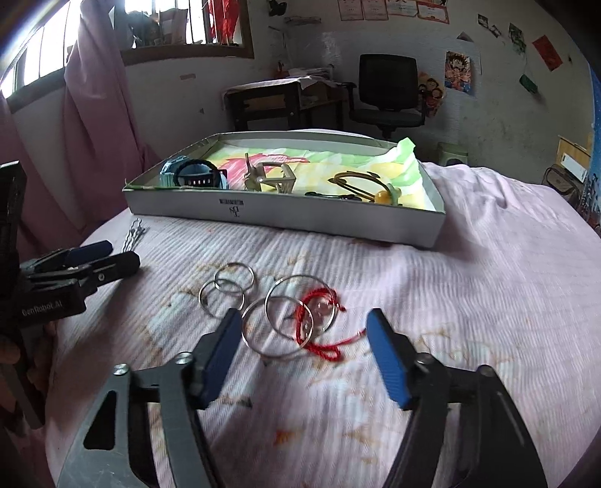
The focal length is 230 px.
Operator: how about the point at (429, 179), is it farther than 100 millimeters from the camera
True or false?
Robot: true
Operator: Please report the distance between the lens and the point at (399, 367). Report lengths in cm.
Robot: 6.8 centimeters
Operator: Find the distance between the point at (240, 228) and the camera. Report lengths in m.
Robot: 0.196 meters
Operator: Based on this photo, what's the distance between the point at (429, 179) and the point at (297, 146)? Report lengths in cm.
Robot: 24.1 centimeters
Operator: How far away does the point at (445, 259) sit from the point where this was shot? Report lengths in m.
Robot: 0.172 meters
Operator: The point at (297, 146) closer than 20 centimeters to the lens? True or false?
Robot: false
